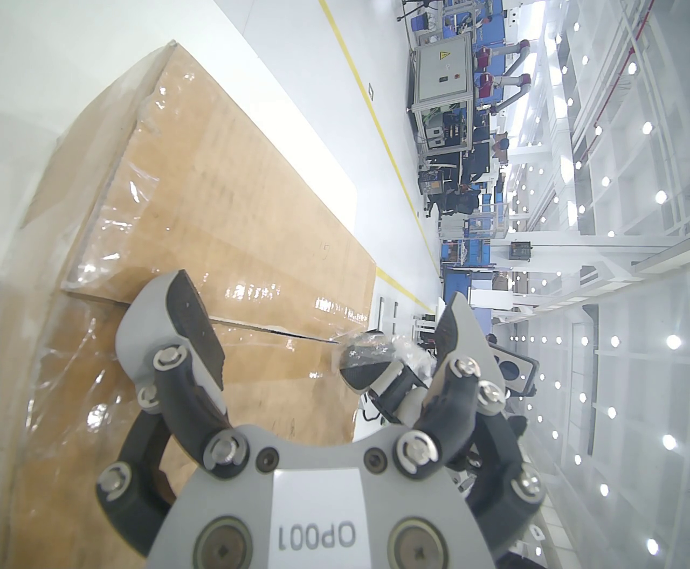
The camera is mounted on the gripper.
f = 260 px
### What distance is there between point (160, 84) and the box at (214, 204) (millimeters)?
52

### Give the depth of the box at (214, 204) relative to the camera. Measure in millimeters.
124

### Camera-wise, point (283, 242) or point (160, 84), which is closer?
point (160, 84)

